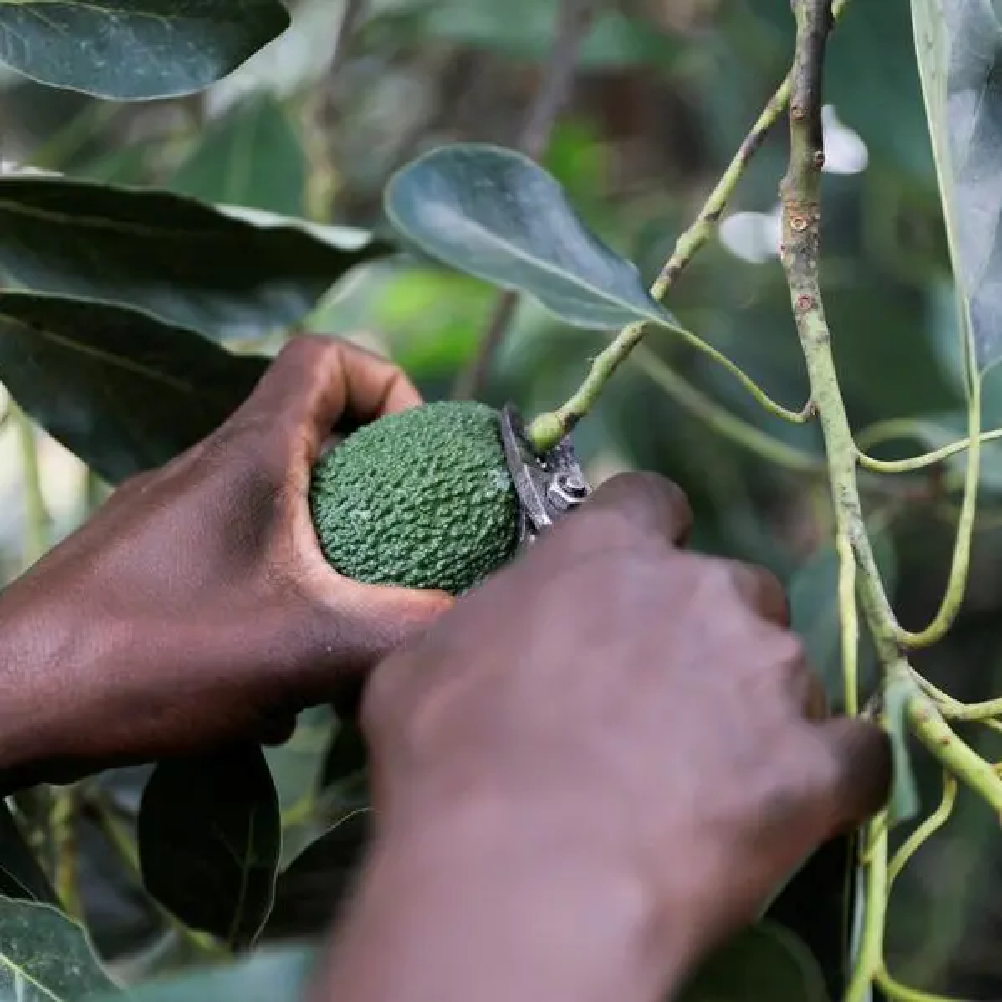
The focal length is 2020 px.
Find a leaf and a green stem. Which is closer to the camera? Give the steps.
Leaf: pixel (516, 235), depth ~ 73.3 cm
Green stem: pixel (962, 539), depth ~ 62.4 cm
Compare the depths: 62.4 < 73.3
Closer to the camera: green stem
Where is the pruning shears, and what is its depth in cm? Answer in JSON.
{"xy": [541, 479], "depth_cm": 69.1}
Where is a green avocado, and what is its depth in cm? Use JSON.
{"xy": [419, 499], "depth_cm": 68.8}
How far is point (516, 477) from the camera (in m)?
0.689
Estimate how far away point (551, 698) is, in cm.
54.1
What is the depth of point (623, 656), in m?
0.550
